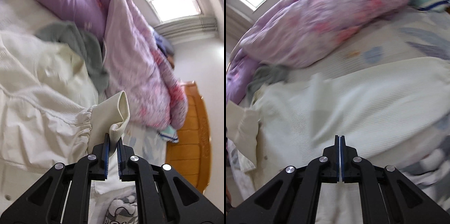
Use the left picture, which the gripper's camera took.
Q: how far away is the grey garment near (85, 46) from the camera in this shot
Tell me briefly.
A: It's about 27.6 cm away.
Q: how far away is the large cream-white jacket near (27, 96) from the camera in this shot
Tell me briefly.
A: It's about 16.1 cm away.
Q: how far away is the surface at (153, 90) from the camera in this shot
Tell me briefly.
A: It's about 47.5 cm away.
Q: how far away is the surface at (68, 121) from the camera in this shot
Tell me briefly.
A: It's about 24.5 cm away.
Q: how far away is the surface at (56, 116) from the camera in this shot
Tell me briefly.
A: It's about 22.6 cm away.
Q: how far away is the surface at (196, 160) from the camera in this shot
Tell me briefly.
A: It's about 76.9 cm away.
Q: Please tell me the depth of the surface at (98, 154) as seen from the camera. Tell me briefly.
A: About 9.0 cm.
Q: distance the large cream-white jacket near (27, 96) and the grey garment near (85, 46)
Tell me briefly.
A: Around 22.6 cm.
